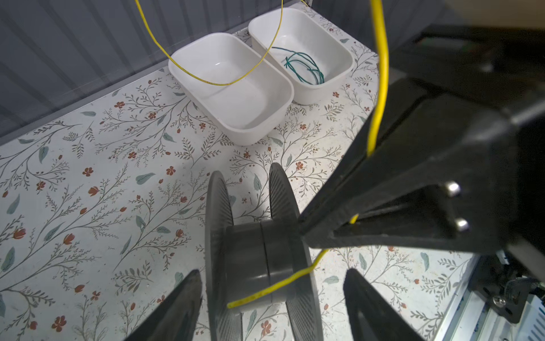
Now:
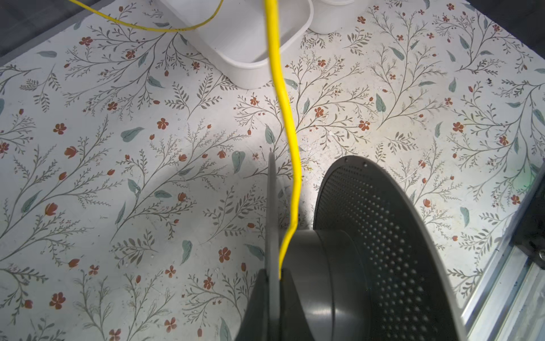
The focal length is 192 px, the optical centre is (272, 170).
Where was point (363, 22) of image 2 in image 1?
[337, 96]
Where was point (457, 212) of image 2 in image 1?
[417, 257]
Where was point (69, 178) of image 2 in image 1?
[88, 212]
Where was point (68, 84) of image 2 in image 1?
[100, 137]
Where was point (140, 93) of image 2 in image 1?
[155, 145]
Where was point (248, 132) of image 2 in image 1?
[239, 180]
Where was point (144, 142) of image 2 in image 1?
[154, 185]
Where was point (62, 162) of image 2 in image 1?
[84, 199]
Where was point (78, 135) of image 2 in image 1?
[102, 178]
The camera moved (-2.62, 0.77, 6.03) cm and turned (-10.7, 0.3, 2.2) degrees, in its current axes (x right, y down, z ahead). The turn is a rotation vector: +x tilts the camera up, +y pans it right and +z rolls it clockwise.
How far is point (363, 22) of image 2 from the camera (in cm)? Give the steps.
Match in image 1: (337, 96)
Lens distortion: small, but non-square pixels can throw off triangulation
Depth ≈ 36.3 cm
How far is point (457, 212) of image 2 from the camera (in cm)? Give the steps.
Match in image 1: (417, 257)
Lens distortion: small, but non-square pixels can throw off triangulation
Depth ≈ 28.5 cm
